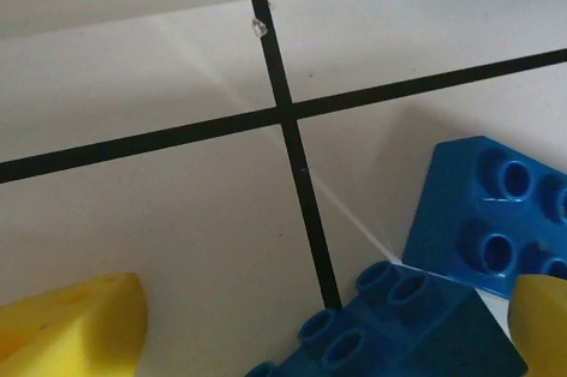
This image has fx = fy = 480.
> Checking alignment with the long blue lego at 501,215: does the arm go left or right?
Right
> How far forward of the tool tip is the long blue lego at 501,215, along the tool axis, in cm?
Approximately 1.4 cm
